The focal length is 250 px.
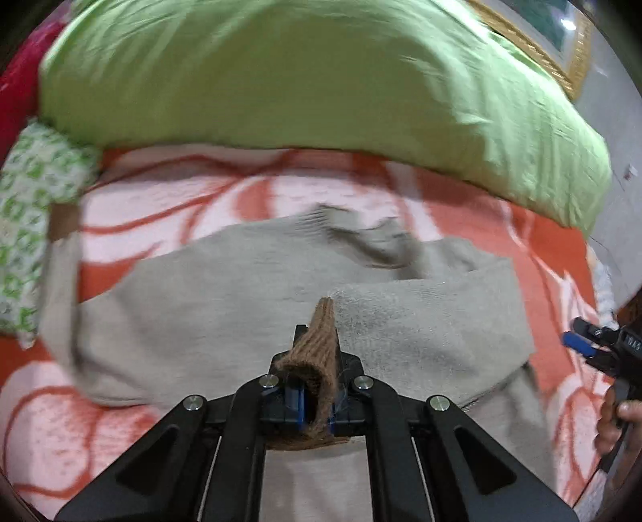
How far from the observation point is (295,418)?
6.8 centimetres

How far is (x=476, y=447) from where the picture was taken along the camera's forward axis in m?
0.05

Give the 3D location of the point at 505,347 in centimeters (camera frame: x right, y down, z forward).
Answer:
(18.0, 7.4, 17.6)

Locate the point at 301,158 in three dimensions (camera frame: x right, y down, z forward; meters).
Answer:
(-0.022, -0.152, 0.310)

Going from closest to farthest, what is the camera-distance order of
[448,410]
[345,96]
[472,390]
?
[448,410]
[472,390]
[345,96]

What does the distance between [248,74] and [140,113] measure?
0.17 meters

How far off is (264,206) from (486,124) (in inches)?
13.15

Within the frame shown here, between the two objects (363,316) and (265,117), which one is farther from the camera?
(265,117)

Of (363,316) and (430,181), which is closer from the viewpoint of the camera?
(363,316)

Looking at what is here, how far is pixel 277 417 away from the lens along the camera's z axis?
0.221ft

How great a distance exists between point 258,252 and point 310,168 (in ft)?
0.48

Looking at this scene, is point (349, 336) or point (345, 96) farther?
point (345, 96)

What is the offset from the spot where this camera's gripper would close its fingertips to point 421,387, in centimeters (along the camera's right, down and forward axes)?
(7.5, 4.9, 2.0)

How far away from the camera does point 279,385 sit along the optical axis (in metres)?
0.08

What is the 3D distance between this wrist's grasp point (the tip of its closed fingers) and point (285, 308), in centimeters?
11.1

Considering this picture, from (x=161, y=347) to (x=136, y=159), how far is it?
0.900 feet

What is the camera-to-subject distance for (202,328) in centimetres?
21.2

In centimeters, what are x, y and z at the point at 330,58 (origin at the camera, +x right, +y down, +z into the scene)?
(1.5, -24.1, 20.4)

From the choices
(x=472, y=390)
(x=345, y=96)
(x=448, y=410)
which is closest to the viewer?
(x=448, y=410)

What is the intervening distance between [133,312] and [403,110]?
0.40 metres

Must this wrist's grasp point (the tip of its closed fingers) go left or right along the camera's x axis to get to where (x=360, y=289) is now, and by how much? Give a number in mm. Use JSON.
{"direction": "right", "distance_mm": 31}

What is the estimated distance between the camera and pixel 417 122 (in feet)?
0.86

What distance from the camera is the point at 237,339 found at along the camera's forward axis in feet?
0.70

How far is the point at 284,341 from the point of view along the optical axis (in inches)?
8.75

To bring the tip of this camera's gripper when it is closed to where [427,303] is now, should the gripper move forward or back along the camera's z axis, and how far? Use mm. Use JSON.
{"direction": "forward", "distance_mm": 40}

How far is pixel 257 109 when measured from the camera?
258 mm

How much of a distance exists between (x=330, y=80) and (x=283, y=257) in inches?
8.63
